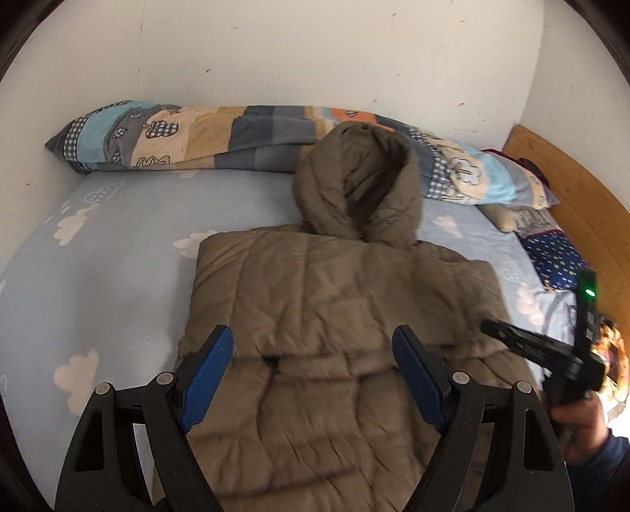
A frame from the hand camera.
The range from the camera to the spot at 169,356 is 24.1 centimetres.
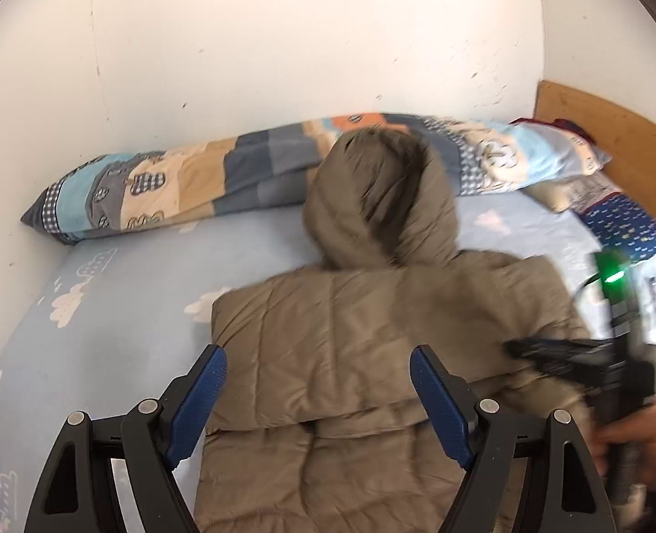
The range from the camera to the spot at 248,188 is 59.1 centimetres.
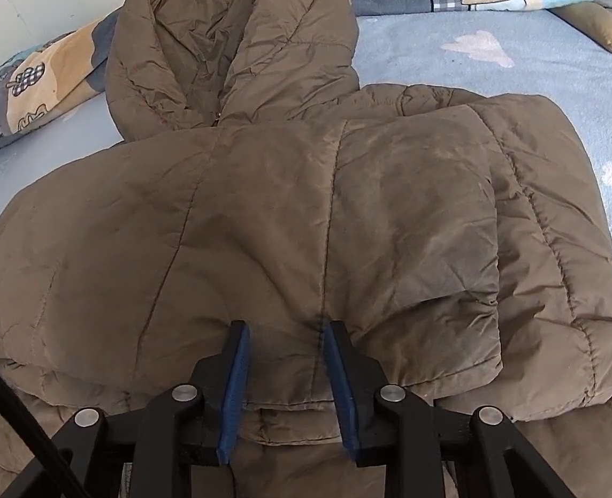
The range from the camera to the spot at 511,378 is 9.7 centimetres.
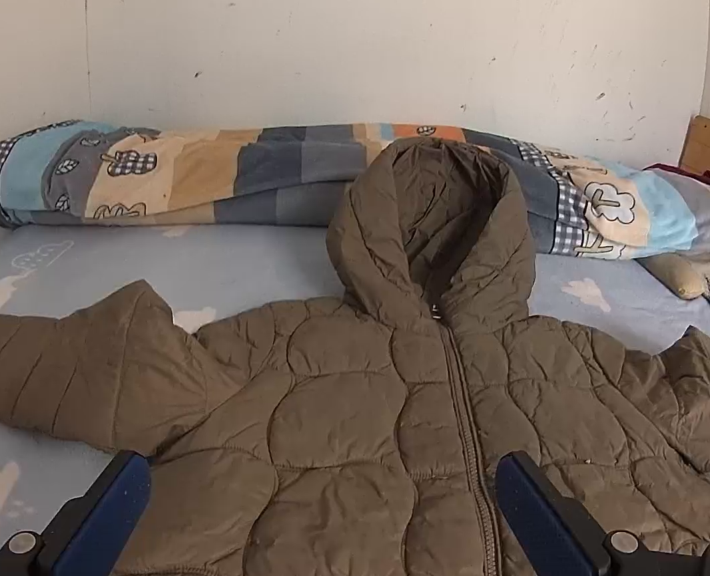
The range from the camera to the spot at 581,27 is 87.8 centimetres.
